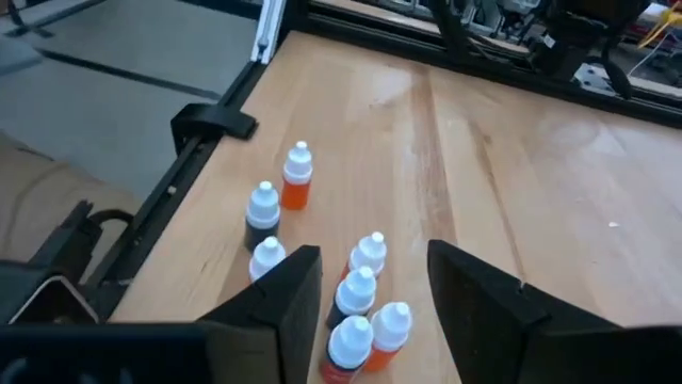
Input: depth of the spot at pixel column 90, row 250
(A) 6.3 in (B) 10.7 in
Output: (A)
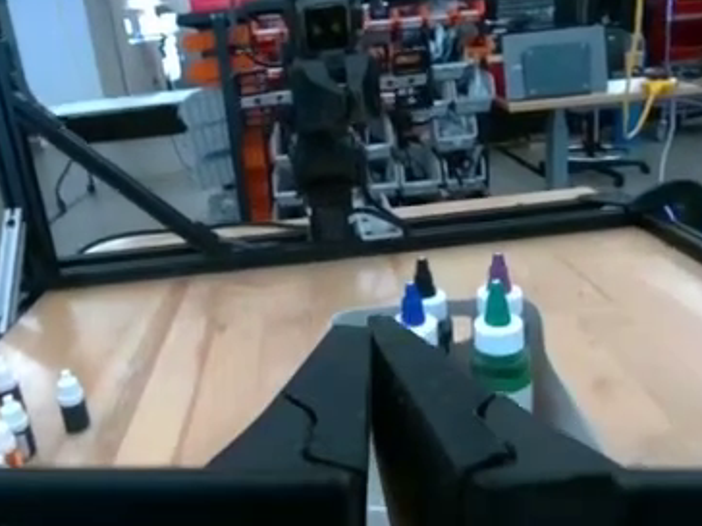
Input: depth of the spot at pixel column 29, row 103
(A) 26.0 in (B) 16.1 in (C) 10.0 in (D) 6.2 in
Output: (A)
